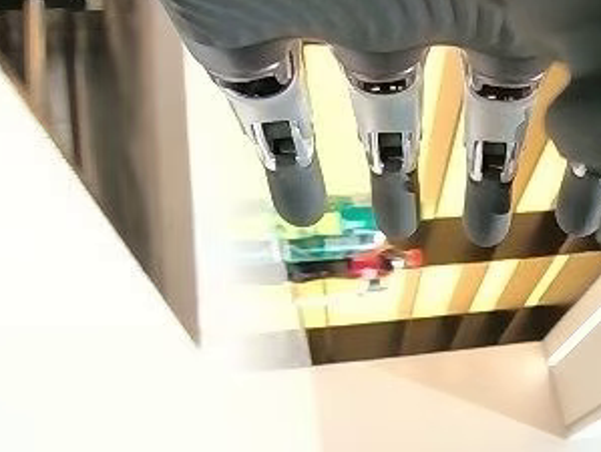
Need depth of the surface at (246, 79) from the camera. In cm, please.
12.0 centimetres
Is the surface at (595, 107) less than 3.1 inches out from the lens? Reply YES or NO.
YES
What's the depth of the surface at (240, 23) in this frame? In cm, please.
9.9 centimetres
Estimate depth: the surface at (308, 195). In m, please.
0.172 metres
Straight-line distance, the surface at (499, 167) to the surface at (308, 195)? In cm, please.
5.2 centimetres
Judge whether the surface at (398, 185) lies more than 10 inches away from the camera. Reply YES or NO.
NO
